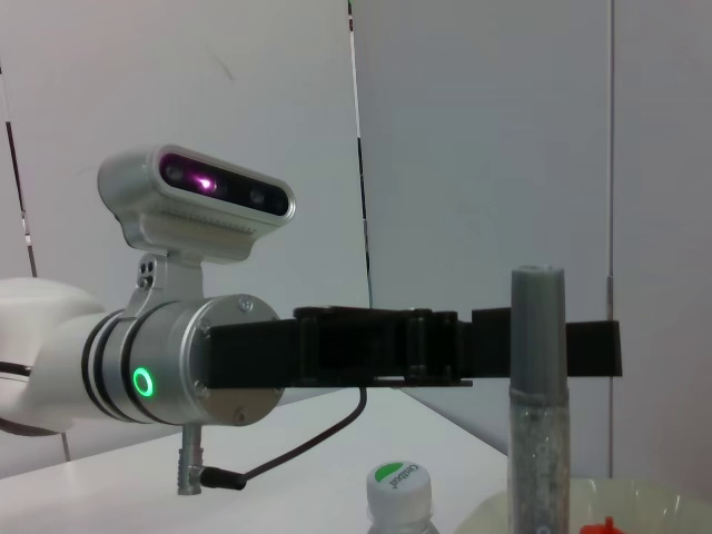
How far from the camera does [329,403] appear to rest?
2.916 feet

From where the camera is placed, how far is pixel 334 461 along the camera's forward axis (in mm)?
733

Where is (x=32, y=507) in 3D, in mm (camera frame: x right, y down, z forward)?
(-334, 242, 687)

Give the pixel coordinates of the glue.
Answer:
(537, 391)

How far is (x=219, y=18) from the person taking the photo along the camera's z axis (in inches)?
30.88

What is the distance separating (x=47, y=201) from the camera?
0.73 metres

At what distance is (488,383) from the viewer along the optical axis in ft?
2.44

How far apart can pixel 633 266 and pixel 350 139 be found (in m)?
0.44

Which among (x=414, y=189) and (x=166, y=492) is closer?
(x=166, y=492)

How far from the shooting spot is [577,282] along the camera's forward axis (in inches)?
23.80

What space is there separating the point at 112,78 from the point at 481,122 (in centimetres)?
40.0

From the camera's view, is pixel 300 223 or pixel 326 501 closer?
pixel 326 501

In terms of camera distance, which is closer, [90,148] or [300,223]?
[90,148]

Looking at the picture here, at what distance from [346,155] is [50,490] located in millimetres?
520

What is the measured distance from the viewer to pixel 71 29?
715 millimetres

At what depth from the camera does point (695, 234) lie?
1.635 feet

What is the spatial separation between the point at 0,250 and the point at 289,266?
0.33 meters

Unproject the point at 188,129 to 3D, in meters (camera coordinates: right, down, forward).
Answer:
(-0.203, -0.162, 0.786)
